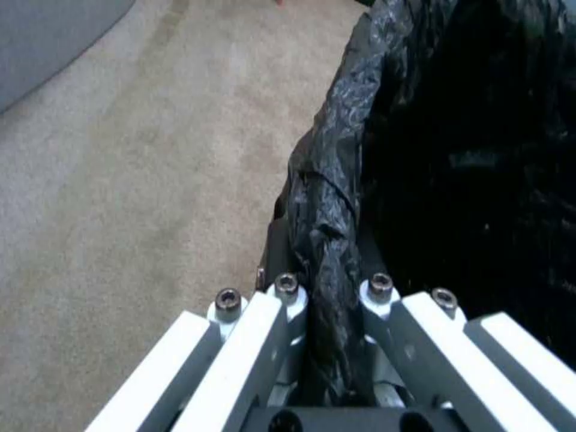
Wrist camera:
1. Estimate the distance from the camera to the surface at (200,141). Reply in plain English.
The camera is 59.8 centimeters from the surface at (200,141).
2. Find the distance between the surface at (428,71) and the camera. Reply in plain English.
About 16.1 centimeters from the camera.
3. Next, the distance between the surface at (515,299) and the surface at (299,303). Reply in plain English.
My estimate is 19.5 centimeters.
4. Find the depth of the surface at (32,348). Reply in plain English.
Close to 34.8 centimeters.
5. In this picture, how far from the camera is the surface at (63,132)? Reply in plain English.
Maybe 50.7 centimeters.
6. Tell me how far it is between the surface at (428,71) and the surface at (63,132). Reply in plain English.
My estimate is 58.6 centimeters.
